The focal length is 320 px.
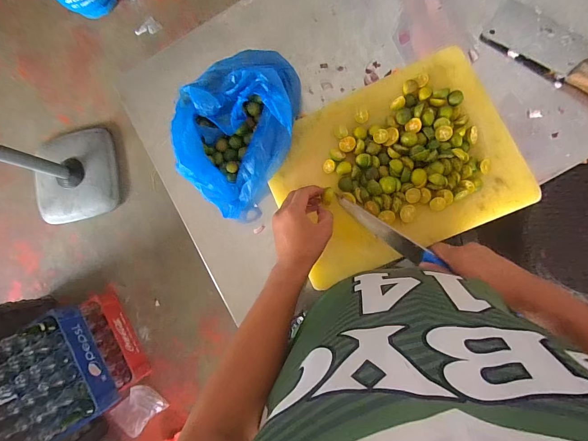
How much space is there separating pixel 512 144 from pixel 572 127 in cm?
11.2

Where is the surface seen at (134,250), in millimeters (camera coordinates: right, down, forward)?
(-751, 140, 1467)

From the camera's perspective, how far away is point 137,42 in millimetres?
1509

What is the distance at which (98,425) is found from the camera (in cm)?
134.7

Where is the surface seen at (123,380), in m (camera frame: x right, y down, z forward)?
(-0.708, 0.662, 1.291)

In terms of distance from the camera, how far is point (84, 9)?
139.8 centimetres

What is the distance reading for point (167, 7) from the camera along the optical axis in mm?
1580

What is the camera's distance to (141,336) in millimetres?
1412

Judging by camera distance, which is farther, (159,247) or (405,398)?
(159,247)

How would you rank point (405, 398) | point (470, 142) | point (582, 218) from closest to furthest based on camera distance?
1. point (405, 398)
2. point (470, 142)
3. point (582, 218)

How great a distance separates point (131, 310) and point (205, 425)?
4.265 ft

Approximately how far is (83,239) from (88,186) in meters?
0.270

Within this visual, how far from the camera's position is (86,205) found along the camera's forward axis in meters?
1.455

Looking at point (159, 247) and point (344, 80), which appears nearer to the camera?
point (344, 80)

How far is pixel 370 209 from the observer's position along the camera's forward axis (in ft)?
1.778

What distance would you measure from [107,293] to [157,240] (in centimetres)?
31.5

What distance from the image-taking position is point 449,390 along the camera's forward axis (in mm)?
194

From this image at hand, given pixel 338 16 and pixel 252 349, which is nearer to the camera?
pixel 252 349

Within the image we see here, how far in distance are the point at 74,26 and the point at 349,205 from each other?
5.783 feet

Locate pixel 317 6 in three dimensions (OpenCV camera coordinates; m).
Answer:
(0.045, -0.413, 0.613)

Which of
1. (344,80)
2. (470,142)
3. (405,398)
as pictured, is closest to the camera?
(405,398)

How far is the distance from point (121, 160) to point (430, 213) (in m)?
1.422

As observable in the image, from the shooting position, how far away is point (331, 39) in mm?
607
